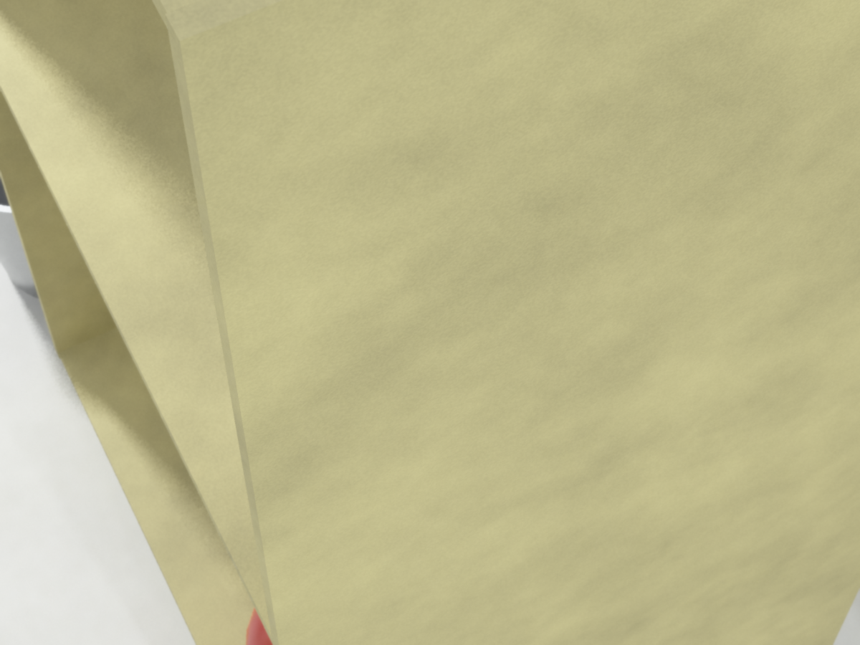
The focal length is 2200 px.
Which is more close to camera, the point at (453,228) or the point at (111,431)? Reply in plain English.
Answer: the point at (453,228)
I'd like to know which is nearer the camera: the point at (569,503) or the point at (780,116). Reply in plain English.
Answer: Should be the point at (780,116).
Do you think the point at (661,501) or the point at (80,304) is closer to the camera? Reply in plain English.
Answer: It looks like the point at (661,501) is nearer.
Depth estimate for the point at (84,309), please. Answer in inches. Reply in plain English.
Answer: Somewhere near 41.5 in.
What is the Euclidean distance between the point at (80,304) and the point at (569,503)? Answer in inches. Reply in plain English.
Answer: It comes to 17.2 in.
